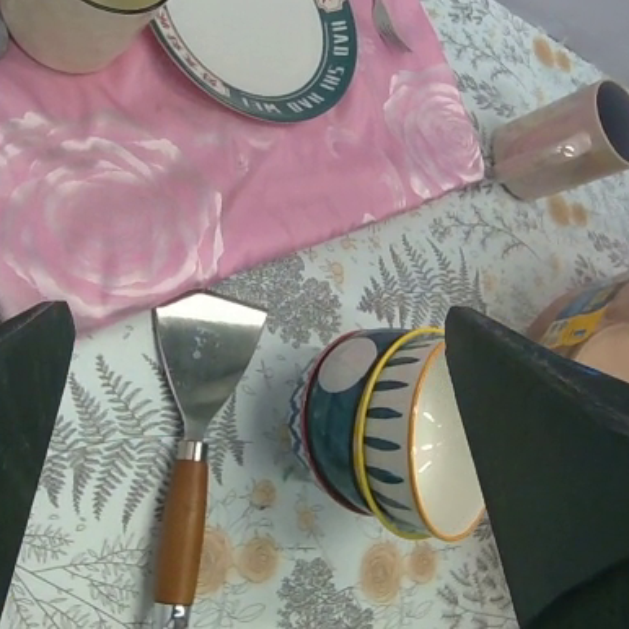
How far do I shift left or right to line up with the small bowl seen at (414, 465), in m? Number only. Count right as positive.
0.079
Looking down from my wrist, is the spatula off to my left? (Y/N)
Y
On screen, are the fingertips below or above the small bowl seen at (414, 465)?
above
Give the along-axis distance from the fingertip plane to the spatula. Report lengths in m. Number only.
0.142
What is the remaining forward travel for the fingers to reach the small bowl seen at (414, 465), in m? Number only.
0.040
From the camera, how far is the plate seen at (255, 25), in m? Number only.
0.504
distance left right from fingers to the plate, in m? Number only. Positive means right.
-0.007
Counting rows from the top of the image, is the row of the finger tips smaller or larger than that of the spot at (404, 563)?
smaller
